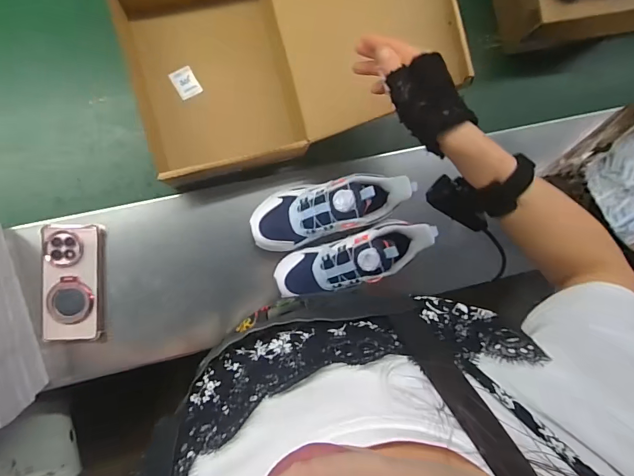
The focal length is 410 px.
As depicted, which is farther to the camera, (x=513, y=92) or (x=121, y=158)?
(x=513, y=92)

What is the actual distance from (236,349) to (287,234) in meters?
0.256

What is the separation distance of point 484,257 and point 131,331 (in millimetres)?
545

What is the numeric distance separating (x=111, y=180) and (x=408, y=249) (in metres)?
0.454

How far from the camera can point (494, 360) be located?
0.277 m

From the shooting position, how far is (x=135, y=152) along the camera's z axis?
0.611 meters

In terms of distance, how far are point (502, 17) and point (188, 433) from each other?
0.748 metres

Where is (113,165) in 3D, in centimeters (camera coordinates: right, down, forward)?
(-30.7, -11.0, 61.5)

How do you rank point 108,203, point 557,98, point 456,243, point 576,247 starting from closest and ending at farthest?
point 576,247 < point 108,203 < point 456,243 < point 557,98

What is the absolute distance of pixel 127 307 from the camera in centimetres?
58.2

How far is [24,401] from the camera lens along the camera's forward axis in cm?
53.2

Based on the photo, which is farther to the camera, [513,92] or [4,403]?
[513,92]

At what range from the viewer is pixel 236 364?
320 mm

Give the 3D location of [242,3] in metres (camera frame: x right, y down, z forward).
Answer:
(-0.117, -0.367, 0.637)

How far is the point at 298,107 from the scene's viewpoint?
2.272 ft

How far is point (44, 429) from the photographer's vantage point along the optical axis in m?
0.655

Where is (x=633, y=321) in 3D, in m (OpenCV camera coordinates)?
(0.236, 0.062, 0.305)

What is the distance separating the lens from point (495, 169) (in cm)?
37.3

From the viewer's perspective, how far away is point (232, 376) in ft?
1.025

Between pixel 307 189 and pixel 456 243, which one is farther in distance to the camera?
pixel 456 243

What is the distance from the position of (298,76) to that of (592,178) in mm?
518

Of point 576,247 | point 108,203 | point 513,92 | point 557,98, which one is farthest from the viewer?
point 513,92

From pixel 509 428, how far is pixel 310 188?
409 mm
